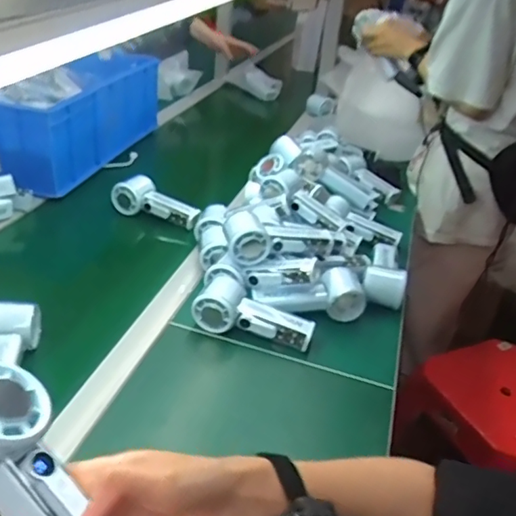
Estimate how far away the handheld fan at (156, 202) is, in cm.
91.0
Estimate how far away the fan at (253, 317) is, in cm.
67.8
